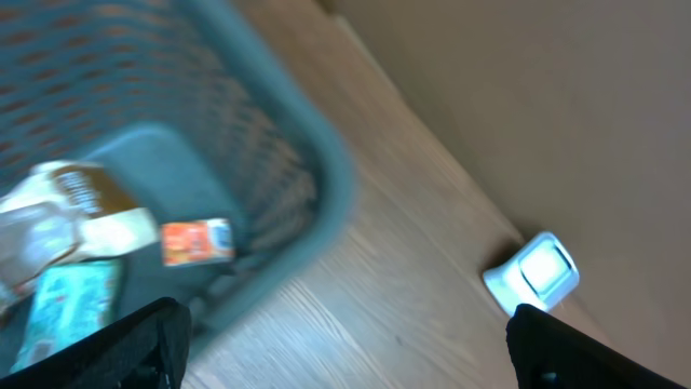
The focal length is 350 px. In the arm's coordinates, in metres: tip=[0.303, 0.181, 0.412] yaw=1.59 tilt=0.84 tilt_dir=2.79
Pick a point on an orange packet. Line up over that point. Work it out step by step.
Orange packet: at (198, 241)
Going straight down, the gripper lands at: (260, 313)
Error right in the picture ~ -0.046 m
Error up in the picture ~ 0.079 m
Picture right, in the arm's axes = (cos(yaw), sin(yaw)) = (cos(1.59), sin(1.59)) = (-0.019, 1.000)
Picture up, in the arm's axes = (-sin(yaw), cos(yaw)) = (-1.000, -0.019)
Move = error right * picture right + error up * picture up = -0.046 * (-0.019, 1.000) + 0.079 * (-1.000, -0.019) = (-0.078, -0.048) m
Target = tip + move = (0.303, 0.181) + (-0.078, -0.048) = (0.225, 0.133) m
Length of the move = sqrt((-0.078)**2 + (-0.048)**2) = 0.092 m
Lined up before moving (within 0.02 m)? 0.092 >= 0.02, so no
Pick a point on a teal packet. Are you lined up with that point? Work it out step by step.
Teal packet: at (78, 287)
Going straight down, the gripper lands at: (260, 313)
Error right in the picture ~ -0.158 m
Error up in the picture ~ 0.021 m
Picture right, in the arm's axes = (cos(yaw), sin(yaw)) = (cos(1.59), sin(1.59)) = (-0.019, 1.000)
Picture up, in the arm's axes = (-sin(yaw), cos(yaw)) = (-1.000, -0.019)
Move = error right * picture right + error up * picture up = -0.158 * (-0.019, 1.000) + 0.021 * (-1.000, -0.019) = (-0.018, -0.158) m
Target = tip + move = (0.303, 0.181) + (-0.018, -0.158) = (0.285, 0.023) m
Length of the move = sqrt((-0.018)**2 + (-0.158)**2) = 0.159 m
Lined up (within 0.02 m)? 0.159 >= 0.02, so no
